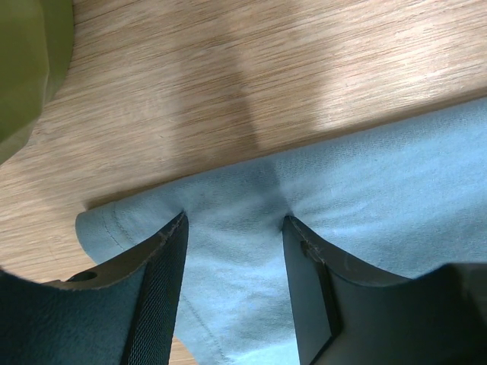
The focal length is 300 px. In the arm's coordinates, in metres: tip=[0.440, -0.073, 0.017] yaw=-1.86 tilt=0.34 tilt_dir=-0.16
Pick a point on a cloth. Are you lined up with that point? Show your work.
Cloth: at (365, 175)
Where the gripper would land: (237, 220)
Error right in the picture: about 0.058 m
Error up in the picture: about 0.028 m
Picture right, in the arm's axes = (cos(yaw), sin(yaw)) = (cos(-1.86), sin(-1.86)) = (-0.285, -0.958)
Picture up, in the arm's axes = (-sin(yaw), cos(yaw)) = (0.958, -0.285)
Move = error right * picture right + error up * picture up = 0.058 * (-0.285, -0.958) + 0.028 * (0.958, -0.285) = (0.010, -0.064) m
Goal = tip + move = (0.440, -0.073) + (0.010, -0.064) = (0.450, -0.137) m
Length of the move = sqrt(0.010^2 + (-0.064)^2) = 0.065 m
Lined up (within 0.02 m)? 0.065 >= 0.02, so no
